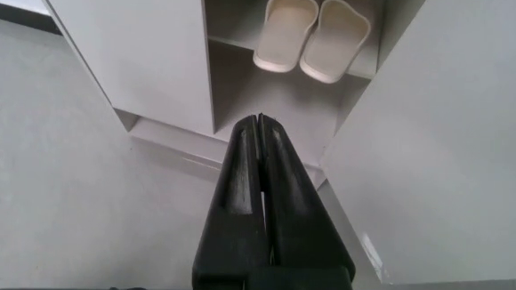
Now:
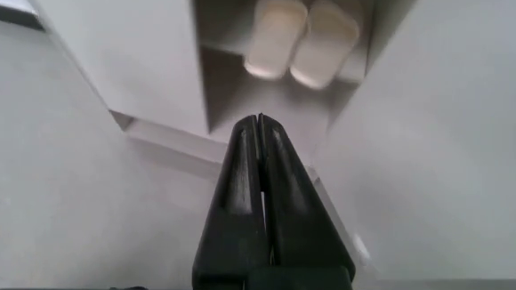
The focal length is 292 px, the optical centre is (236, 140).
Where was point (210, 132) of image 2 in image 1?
[215, 131]
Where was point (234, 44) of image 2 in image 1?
[243, 40]
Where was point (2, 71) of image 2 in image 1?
[8, 72]
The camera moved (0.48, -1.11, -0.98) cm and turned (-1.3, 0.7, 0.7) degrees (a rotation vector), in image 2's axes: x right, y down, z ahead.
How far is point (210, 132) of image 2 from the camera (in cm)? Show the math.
Match in image 1: (215, 131)
Lens distortion: small
Corrected for the turn = (215, 131) rotated by (1.3, -0.7, -0.7) degrees = (211, 125)
Disparity in y = 125 - 132 = -7 px, too small to triangulate
Estimated depth: about 68.3 cm
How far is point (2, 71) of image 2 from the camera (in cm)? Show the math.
Match in image 1: (8, 72)
Lens distortion: small
Corrected for the turn = (8, 72) rotated by (1.3, -0.7, -0.7) degrees = (0, 67)
Disparity in y = 67 - 71 = -4 px, too small to triangulate
Estimated depth: about 97.5 cm
